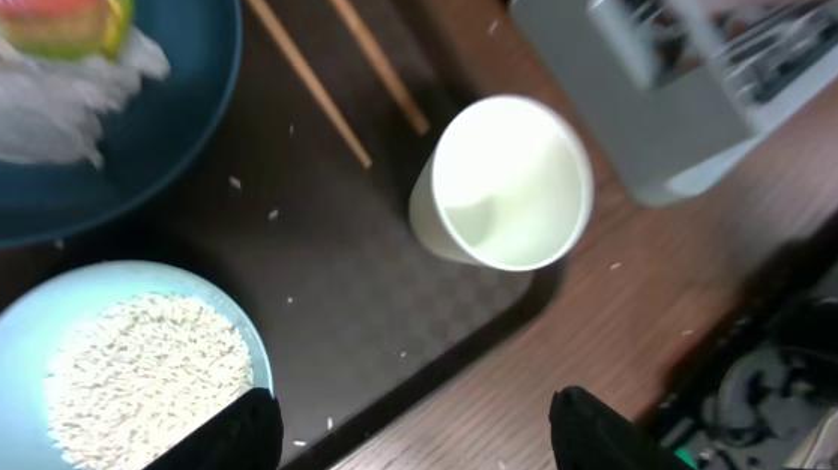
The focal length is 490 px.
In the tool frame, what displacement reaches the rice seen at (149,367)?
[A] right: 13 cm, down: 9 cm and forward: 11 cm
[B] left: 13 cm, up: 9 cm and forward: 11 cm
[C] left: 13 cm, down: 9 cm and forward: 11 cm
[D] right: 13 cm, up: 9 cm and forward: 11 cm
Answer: [C]
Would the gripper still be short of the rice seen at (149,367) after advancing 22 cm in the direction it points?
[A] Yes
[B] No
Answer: [B]
